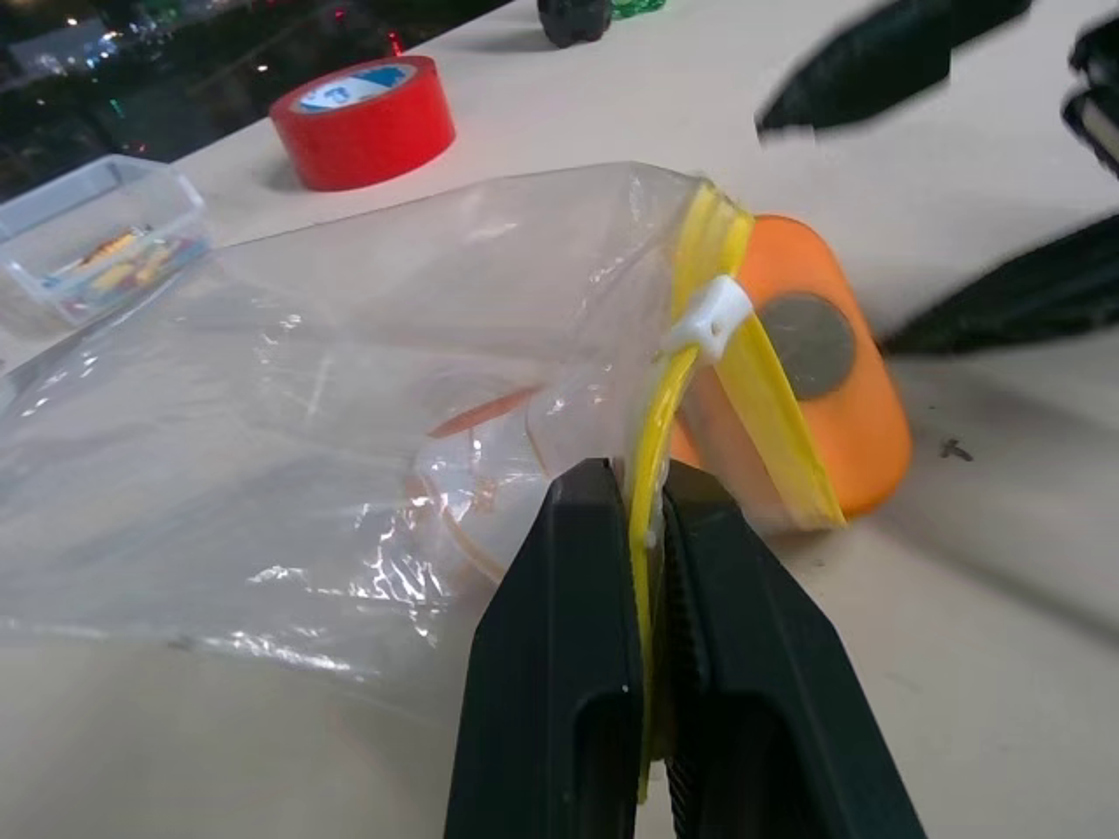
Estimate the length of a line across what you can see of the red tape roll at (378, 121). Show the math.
Real size ≈ 10.3 cm
Edges: (285, 149), (446, 101)
Size in pixels = √((446 - 285)² + (149 - 101)²) = 168 px
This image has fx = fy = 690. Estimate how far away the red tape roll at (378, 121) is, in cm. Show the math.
Depth = focal length · real size / size in pixels = 690 · 10.3 / 168 = 42.3 cm
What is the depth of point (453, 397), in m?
0.22
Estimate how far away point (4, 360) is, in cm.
33.8
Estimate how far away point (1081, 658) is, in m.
0.13
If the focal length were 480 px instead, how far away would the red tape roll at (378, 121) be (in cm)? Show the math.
Depth = focal length · real size / size in pixels = 480 · 10.3 / 168 = 29.4 cm
